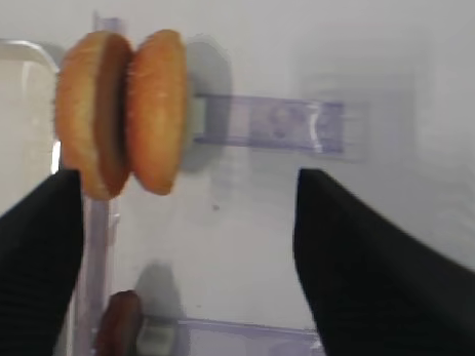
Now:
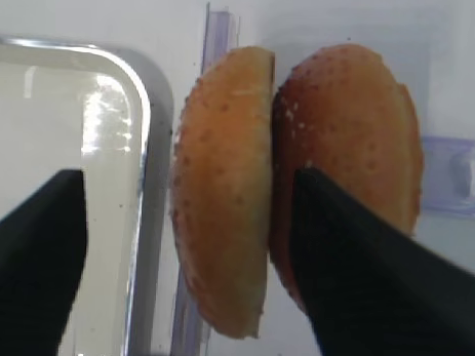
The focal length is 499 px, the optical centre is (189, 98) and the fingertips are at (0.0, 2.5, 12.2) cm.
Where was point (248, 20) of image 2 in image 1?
[131, 23]
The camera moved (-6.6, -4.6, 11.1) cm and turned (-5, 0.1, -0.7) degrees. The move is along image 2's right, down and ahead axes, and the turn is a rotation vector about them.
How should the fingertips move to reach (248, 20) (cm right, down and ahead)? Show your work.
In image 1: (131, 23)
Lens distortion: small
Corrected for the turn = (131, 23) rotated by (5, -0.1, 0.7) degrees = (130, -23)
Parallax in x = 130 - 248 = -118 px
Pixels from centre = 130 - 189 = -59 px
Depth = (focal length * move right - pixels from centre * move ahead) / parallax = (499 * (-6.6) - (-59) * 11.1) / (-118) = (-3293.4 - (-654.9)) / (-118) = -2638.5 / (-118) = 22.4 cm
Right of the camera = (x - centre x) * depth / focal length = (248 - 189) * 22.4 / 499 = 2.6 cm
Down from the camera = (y - centre y) * depth / focal length = (20 - 98) * 22.4 / 499 = -3.5 cm
Offset = (right, down, depth) - fingertips = (2.6, -3.5, 22.4) - (0.0, 2.5, 12.2) = (2.6, -6.0, 10.2) cm
Is that point where the fingertips would close? no
